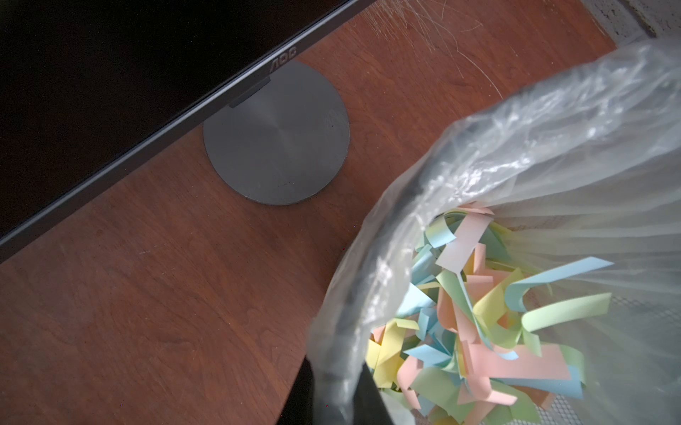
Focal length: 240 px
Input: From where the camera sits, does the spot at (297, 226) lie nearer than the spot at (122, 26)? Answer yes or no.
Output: no
